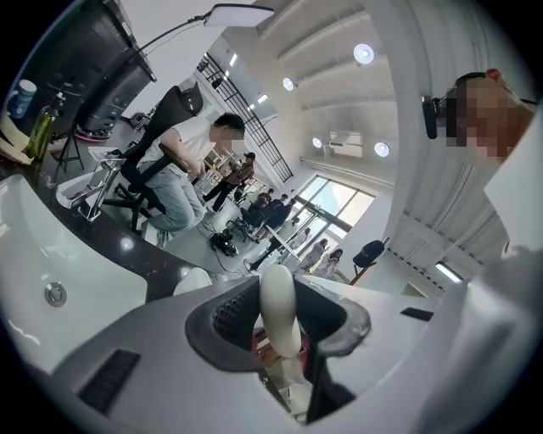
depth from camera for the soap near (278, 310)
A: 0.17 m B: 0.08 m C: 0.36 m D: 0.76 m
B
Estimate the real-world distance between the spot at pixel (249, 261) and the soap near (278, 310).
A: 2.33 m B: 1.35 m C: 0.78 m D: 0.45 m
A
For this image, determine the depth of the spot at pixel (219, 244).
A: 1.76 m B: 3.46 m
A
Estimate how far from the lens the spot at pixel (340, 274) is.
A: 3.40 m B: 8.01 m C: 5.22 m D: 12.29 m
A
Depth to the spot at pixel (256, 128), please.
A: 5.30 m B: 8.79 m C: 3.19 m
A
I'd like the distance from the camera to the spot at pixel (249, 261).
A: 2.23 m B: 1.47 m
A
The spot at pixel (377, 176) from the spot at pixel (219, 244), distance?
A: 11.69 m B: 5.73 m
B
